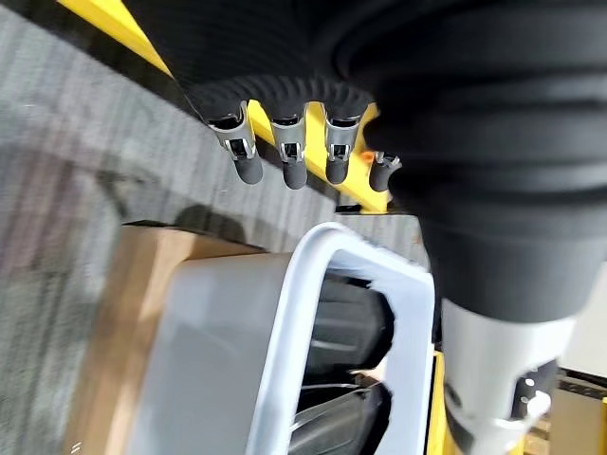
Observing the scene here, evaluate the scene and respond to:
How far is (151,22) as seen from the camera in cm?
6.5

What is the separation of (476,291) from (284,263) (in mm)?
238

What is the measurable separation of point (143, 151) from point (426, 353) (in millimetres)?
631

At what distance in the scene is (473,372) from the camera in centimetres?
7.0

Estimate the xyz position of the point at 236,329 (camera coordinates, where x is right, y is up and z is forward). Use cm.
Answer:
(-7.5, -8.7, 30.5)

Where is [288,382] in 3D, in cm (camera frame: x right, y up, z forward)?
(-1.6, -10.4, 22.5)

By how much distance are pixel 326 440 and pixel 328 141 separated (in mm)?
362

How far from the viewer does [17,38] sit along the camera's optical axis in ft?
1.372

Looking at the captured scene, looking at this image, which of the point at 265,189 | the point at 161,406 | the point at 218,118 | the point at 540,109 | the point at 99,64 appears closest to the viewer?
the point at 540,109

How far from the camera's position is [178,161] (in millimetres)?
619

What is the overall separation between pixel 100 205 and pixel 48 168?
8.4cm

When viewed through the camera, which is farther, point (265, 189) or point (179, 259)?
point (265, 189)

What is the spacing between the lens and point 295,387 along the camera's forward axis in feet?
0.743

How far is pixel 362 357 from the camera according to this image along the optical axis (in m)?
0.432

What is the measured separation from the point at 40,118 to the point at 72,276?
24.4cm

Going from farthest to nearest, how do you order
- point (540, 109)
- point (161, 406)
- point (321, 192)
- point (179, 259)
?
point (321, 192), point (179, 259), point (161, 406), point (540, 109)

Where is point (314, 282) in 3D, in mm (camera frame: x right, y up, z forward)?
(4, -30, 243)

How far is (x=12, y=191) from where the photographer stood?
1.380 feet

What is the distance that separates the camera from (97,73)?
1.651 feet

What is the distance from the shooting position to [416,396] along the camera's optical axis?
506mm

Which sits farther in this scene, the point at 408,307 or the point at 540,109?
the point at 408,307

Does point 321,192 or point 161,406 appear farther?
point 321,192

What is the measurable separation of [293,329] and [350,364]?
0.211 m
